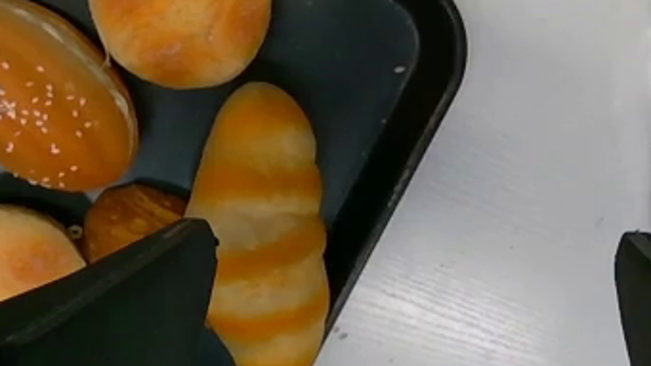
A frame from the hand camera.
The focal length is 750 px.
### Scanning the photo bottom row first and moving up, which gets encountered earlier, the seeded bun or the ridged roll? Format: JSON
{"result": "the ridged roll"}

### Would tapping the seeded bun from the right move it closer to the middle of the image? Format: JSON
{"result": "no"}

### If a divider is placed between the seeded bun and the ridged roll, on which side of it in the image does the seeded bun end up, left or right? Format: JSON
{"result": "left"}

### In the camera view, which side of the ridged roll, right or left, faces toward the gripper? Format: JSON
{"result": "right"}

